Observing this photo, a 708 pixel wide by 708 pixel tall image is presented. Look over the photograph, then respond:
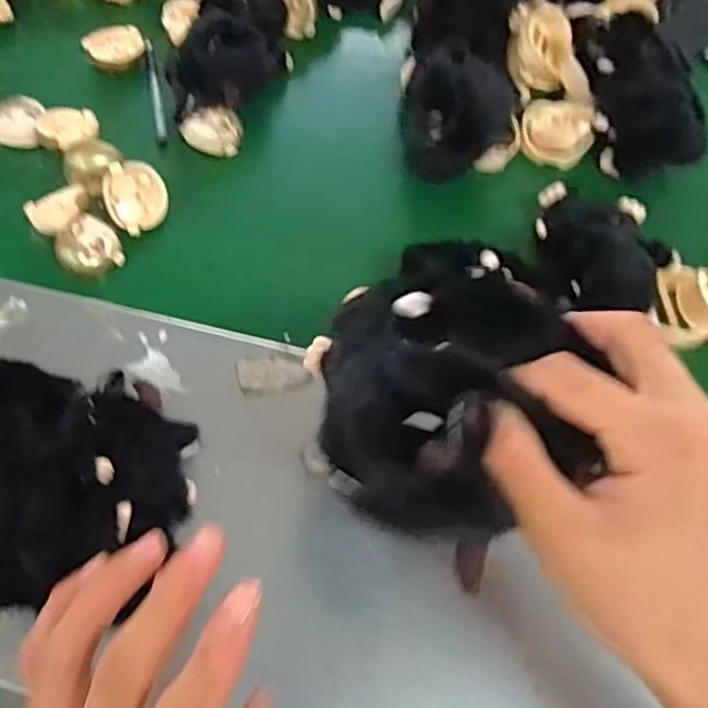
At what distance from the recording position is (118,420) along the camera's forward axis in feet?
1.209

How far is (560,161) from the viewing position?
574mm

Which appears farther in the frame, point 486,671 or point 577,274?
point 577,274

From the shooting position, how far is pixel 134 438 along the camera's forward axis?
1.214ft

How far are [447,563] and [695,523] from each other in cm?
17.1

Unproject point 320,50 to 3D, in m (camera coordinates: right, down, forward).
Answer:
(-0.036, -0.286, 0.628)

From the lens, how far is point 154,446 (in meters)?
0.375

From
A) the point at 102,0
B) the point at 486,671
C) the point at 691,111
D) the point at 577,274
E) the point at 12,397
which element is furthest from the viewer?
the point at 102,0

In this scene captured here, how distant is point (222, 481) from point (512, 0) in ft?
1.506

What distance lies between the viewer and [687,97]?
545mm

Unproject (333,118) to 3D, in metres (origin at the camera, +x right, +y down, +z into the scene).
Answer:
(-0.023, -0.212, 0.601)

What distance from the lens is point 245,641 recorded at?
0.209m

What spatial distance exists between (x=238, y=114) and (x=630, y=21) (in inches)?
12.19

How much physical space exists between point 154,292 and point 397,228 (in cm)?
21.0

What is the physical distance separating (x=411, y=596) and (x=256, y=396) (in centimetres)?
15.1

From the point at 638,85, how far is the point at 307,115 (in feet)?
0.855

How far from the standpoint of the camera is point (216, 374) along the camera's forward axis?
0.433m

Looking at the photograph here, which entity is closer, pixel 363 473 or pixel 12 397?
pixel 363 473

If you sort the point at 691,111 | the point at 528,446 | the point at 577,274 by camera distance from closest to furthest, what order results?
the point at 528,446
the point at 577,274
the point at 691,111

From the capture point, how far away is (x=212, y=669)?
205mm

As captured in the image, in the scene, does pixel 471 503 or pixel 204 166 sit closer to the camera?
pixel 471 503

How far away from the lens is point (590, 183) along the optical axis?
0.571 metres

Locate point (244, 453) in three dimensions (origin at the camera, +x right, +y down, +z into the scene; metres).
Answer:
(-0.071, 0.062, 0.408)
